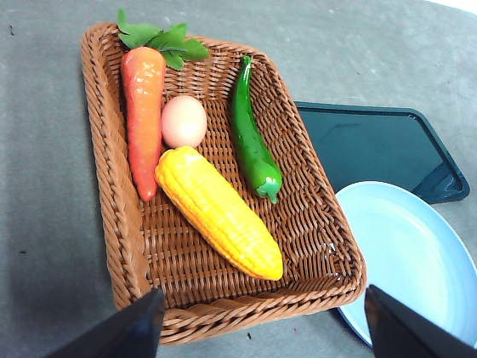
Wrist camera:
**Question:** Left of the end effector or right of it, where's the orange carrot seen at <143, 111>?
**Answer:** left

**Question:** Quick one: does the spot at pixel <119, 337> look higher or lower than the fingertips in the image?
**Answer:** lower

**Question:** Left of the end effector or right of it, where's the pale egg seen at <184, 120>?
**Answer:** left

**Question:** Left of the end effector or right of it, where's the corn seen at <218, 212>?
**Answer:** left

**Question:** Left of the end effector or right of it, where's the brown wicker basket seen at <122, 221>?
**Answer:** left

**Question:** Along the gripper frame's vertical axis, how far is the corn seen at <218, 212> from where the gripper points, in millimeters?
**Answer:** down: 42 millimeters

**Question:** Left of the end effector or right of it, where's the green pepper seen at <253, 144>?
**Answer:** left

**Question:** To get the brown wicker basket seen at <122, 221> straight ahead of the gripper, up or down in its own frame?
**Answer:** down

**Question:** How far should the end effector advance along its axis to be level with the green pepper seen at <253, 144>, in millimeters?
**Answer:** 278 millimeters

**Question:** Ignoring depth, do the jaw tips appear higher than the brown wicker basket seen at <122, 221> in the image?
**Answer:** no

